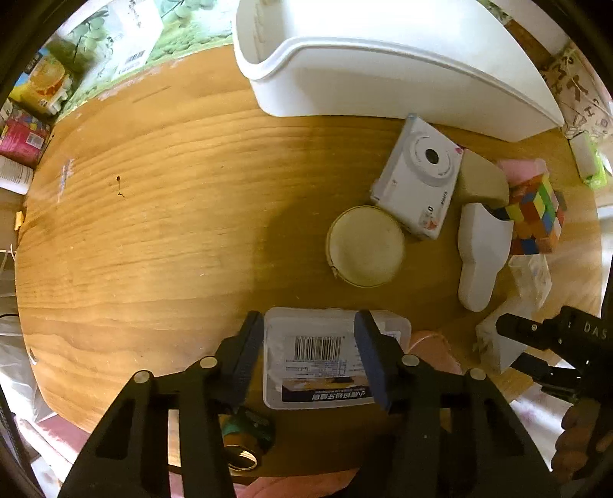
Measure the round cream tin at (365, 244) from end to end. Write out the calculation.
Physical size ≈ 5.1 cm
Endpoints: (345, 282), (384, 212)
Size in the image = √((384 - 345)² + (282 - 212)²) = 80 px
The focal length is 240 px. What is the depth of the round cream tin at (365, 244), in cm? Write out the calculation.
Distance = focal length · physical size / size in the image = 240 · 5.1 / 80 = 15.3 cm
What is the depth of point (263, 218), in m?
0.156
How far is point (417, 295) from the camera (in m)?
0.160
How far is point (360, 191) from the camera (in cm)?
16.1
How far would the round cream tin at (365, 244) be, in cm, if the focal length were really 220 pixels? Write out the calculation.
Distance = focal length · physical size / size in the image = 220 · 5.1 / 80 = 14.0 cm
